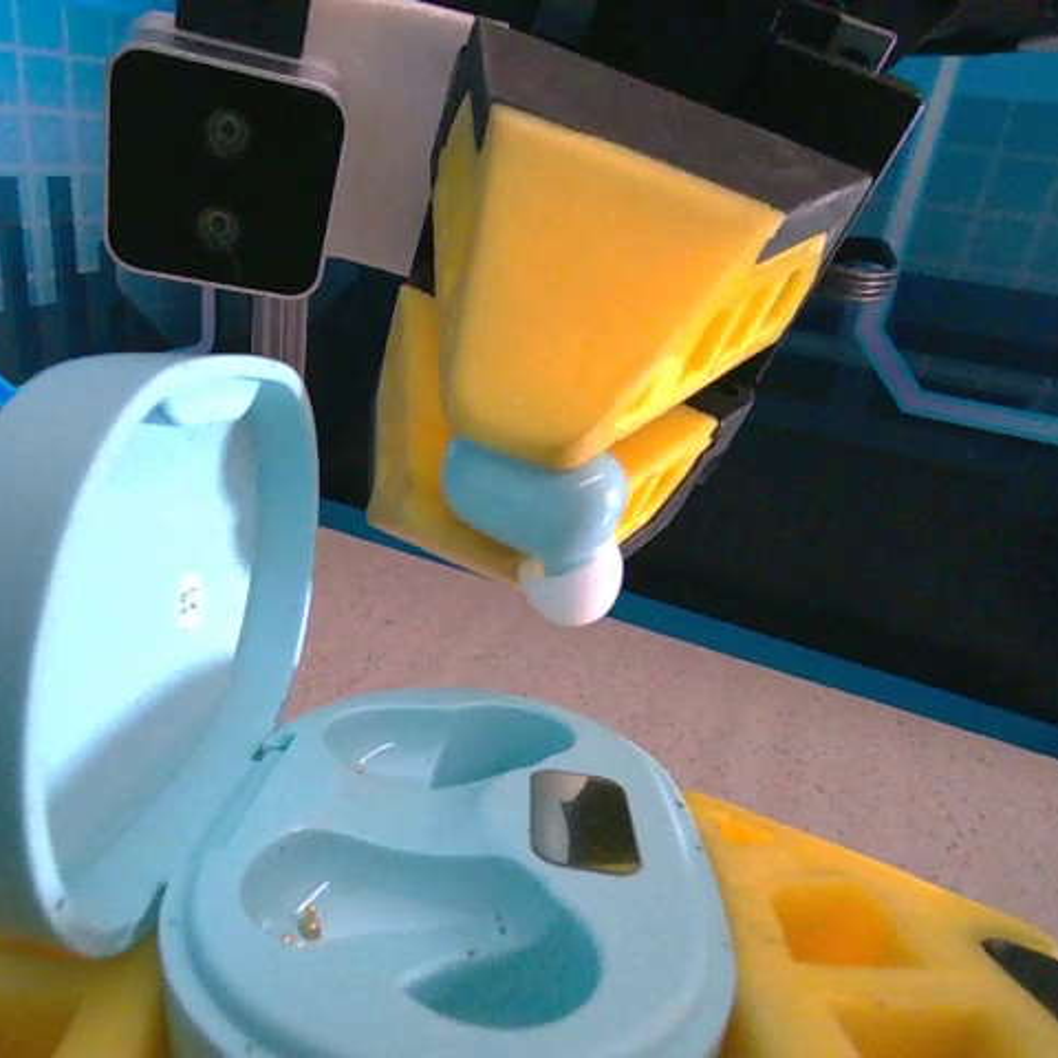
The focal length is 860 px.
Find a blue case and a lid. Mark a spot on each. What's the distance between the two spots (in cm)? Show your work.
Blue case: at (439, 926), depth ≈ 6.3 cm
Lid: at (109, 662), depth ≈ 6.4 cm
Offset in the image plane ≈ 3.2 cm
Depth offset = 6.4 - 6.3 = 0.1 cm
Distance = √(offset in the image plane² + depth offset²) = √(3.2² + 0.1²) = 3.2 cm
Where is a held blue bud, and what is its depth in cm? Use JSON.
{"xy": [543, 501], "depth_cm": 9.2}
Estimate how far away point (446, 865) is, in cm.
6.5
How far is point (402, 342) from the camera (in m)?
0.135
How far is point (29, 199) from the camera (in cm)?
57.0
